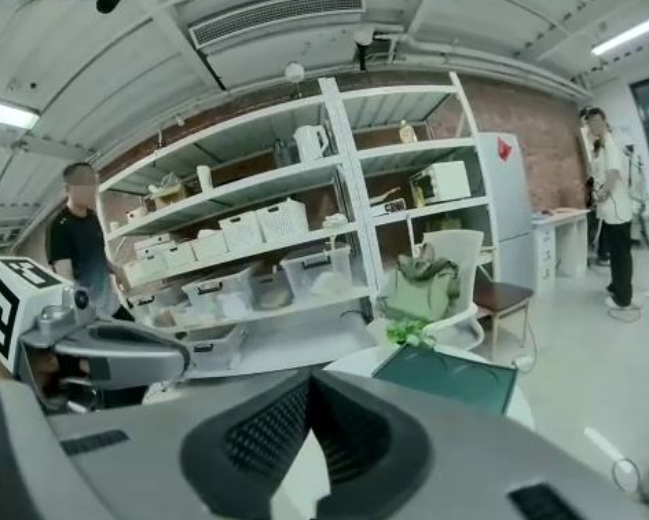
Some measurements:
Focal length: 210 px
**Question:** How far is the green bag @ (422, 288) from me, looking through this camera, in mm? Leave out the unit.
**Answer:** 1078

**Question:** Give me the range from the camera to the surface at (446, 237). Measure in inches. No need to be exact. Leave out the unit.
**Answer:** 42

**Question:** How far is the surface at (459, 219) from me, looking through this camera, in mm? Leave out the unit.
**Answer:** 1593

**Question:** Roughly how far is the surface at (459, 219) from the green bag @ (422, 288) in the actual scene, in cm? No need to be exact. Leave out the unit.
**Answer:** 95

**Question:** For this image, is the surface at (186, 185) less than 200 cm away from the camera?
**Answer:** Yes.

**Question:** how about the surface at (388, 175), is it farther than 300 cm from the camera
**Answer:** No.

